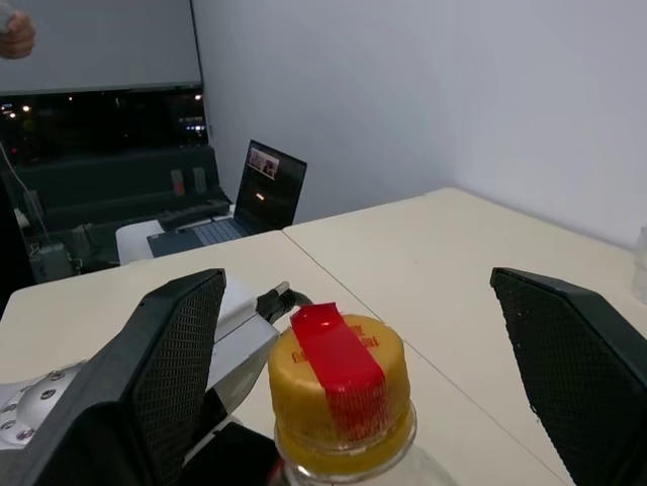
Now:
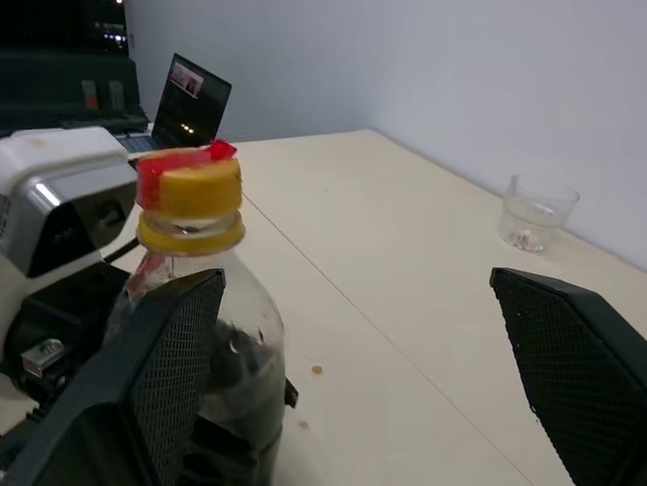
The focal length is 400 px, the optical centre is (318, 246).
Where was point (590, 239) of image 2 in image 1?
out of view
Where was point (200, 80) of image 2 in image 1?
[276, 162]
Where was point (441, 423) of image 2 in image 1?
out of view
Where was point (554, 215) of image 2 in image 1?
out of view
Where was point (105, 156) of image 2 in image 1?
moved
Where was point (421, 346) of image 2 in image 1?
hidden
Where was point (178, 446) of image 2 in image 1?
on the gripper
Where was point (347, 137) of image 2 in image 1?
[428, 198]
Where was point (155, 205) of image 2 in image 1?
moved
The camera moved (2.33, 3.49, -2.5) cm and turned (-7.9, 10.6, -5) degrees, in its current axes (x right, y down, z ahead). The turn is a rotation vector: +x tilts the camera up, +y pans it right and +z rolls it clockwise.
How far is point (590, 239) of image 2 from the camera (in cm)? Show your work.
Same point in image 1: out of view, so can't triangulate
Depth ≈ 56.6 cm
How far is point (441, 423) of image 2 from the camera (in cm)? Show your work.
Same point in image 1: out of view, so can't triangulate
Depth ≈ 29.6 cm
